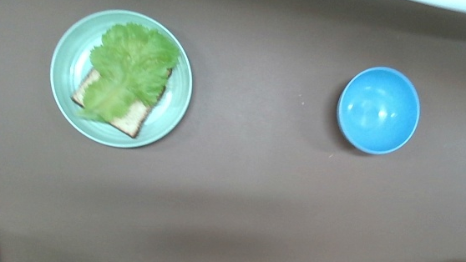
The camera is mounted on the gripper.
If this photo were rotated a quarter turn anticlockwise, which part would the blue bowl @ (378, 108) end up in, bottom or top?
top
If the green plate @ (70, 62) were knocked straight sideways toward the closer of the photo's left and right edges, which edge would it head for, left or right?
left
